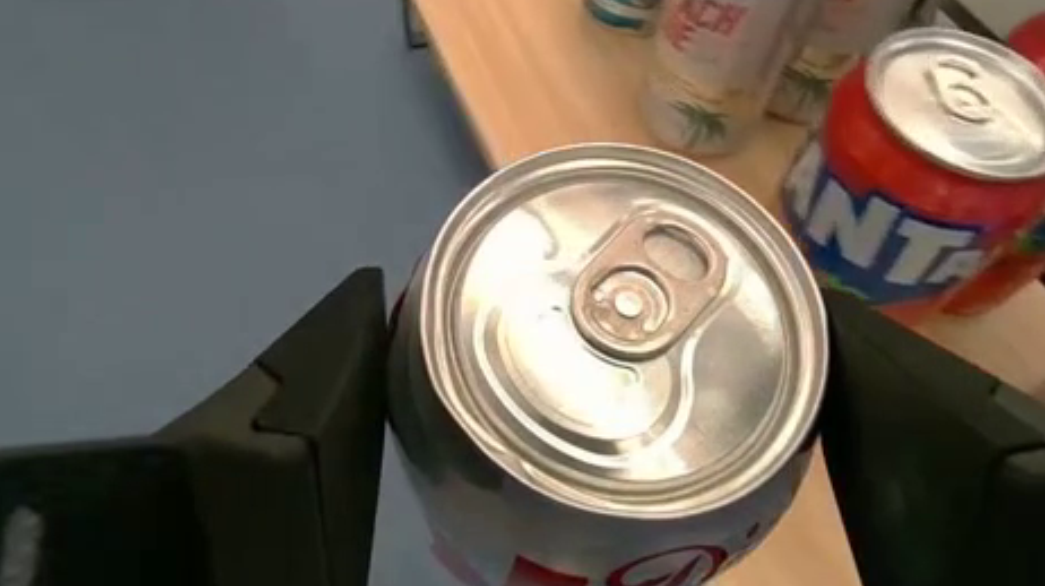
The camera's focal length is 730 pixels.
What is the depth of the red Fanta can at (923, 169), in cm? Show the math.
Physical size ≈ 5.9 cm
Endpoints: (825, 115), (1025, 226)
Apparent size = √((1025 - 825)² + (226 - 115)²) = 229 px
Depth = focal length · physical size / apparent size = 730 · 5.9 / 229 = 18.8 cm
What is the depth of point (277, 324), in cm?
31.7
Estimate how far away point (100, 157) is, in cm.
36.3
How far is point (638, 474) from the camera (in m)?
0.082
